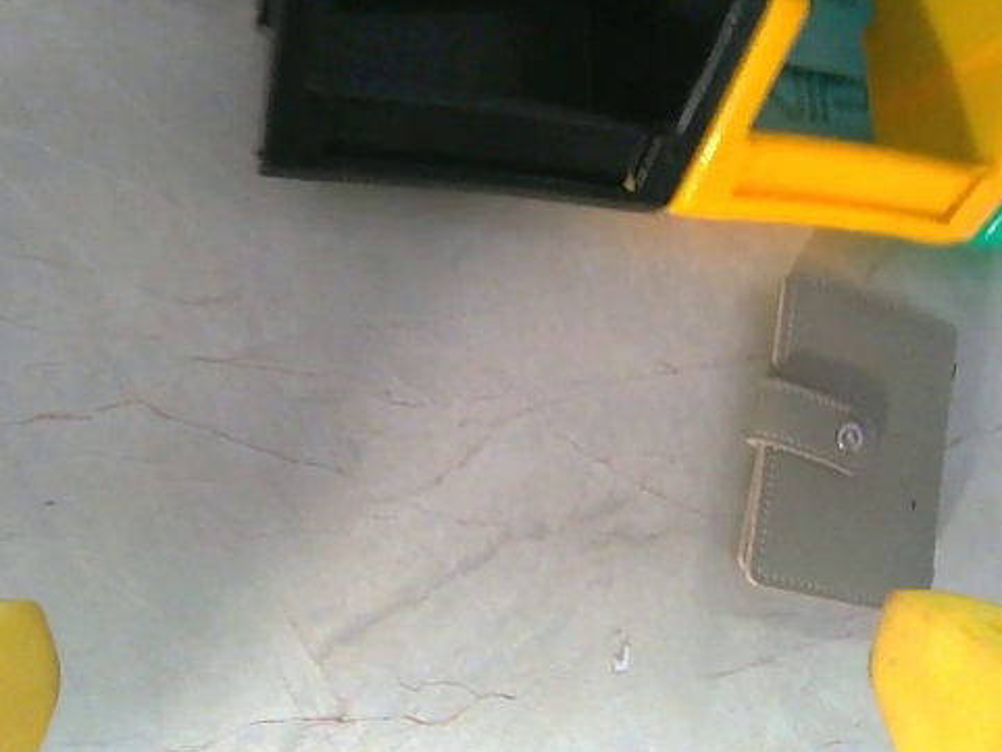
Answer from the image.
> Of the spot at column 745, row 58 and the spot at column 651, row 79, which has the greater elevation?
spot at column 745, row 58
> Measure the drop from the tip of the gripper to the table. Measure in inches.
5.7
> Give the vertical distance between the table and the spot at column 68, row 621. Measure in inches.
0.0
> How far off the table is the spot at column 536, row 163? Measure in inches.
1.4
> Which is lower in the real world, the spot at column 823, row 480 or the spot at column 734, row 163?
spot at column 823, row 480
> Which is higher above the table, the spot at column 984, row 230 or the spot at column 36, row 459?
spot at column 984, row 230
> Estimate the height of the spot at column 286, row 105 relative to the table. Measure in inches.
1.8
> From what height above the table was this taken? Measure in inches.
9.3
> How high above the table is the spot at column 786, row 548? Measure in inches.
0.7
